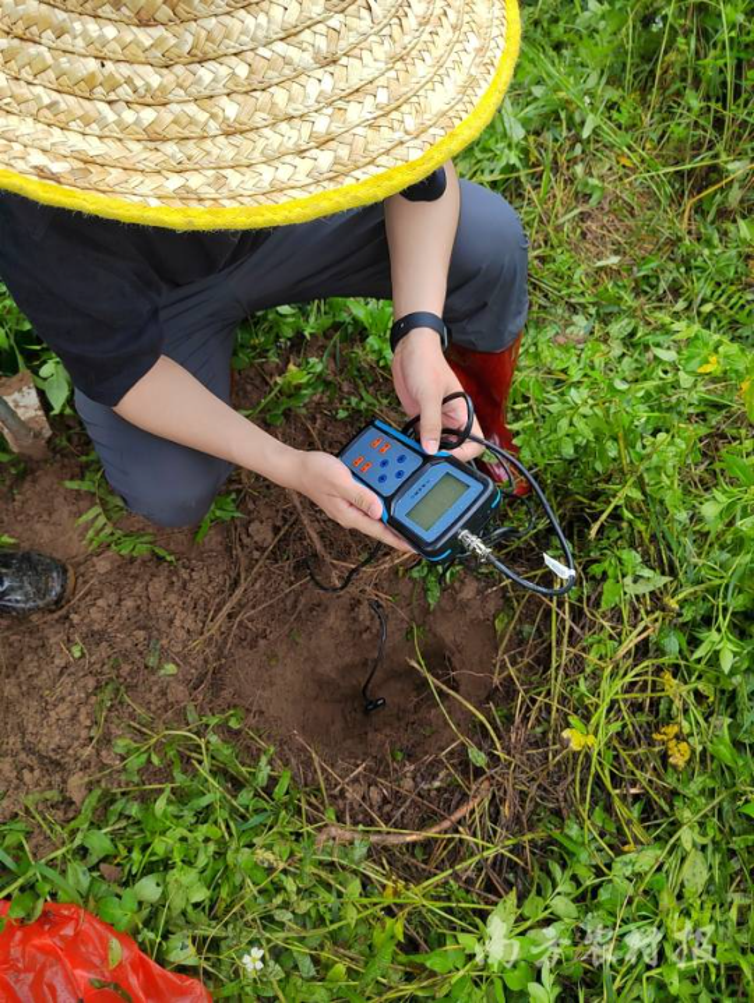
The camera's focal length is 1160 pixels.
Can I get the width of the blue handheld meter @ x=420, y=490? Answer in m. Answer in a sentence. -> For the blue handheld meter @ x=420, y=490, the width is 0.10m.
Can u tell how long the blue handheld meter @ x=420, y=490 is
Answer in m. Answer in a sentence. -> At its longest, the blue handheld meter @ x=420, y=490 measures roughly 0.16m.
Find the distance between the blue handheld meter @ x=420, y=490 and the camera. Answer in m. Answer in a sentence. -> The distance between the lens and the blue handheld meter @ x=420, y=490 is 1.19m.
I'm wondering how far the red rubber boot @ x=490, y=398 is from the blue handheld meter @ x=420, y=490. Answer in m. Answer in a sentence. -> The vector from the blue handheld meter @ x=420, y=490 to the red rubber boot @ x=490, y=398 has a length of 0.36m.
